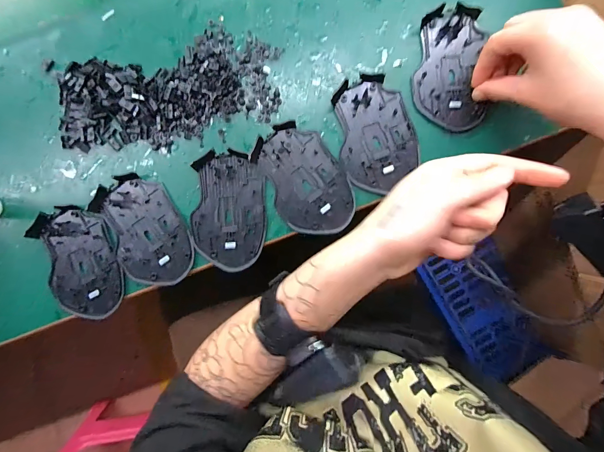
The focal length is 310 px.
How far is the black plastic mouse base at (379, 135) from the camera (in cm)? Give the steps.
Opposite edges: (346, 79), (388, 192)
True size ~ 11.7 cm
Apparent size = sqrt((388 - 346)**2 + (192 - 79)**2) = 121 px
Distance from the camera = focal length * true size / apparent size = 310 * 11.7 / 121 = 30.0 cm
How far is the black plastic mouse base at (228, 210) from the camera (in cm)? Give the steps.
Opposite edges: (228, 149), (228, 272)
True size ~ 12.2 cm
Apparent size = 272 - 149 = 123 px
Distance from the camera = focal length * true size / apparent size = 310 * 12.2 / 123 = 30.7 cm
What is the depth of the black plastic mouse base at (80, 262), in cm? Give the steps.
Opposite edges: (54, 207), (107, 316)
True size ~ 12.2 cm
Apparent size = sqrt((107 - 54)**2 + (316 - 207)**2) = 121 px
Distance from the camera = focal length * true size / apparent size = 310 * 12.2 / 121 = 31.3 cm
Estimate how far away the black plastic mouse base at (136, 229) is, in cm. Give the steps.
Opposite edges: (114, 176), (175, 283)
True size ~ 12.2 cm
Apparent size = sqrt((175 - 114)**2 + (283 - 176)**2) = 123 px
Distance from the camera = focal length * true size / apparent size = 310 * 12.2 / 123 = 30.7 cm
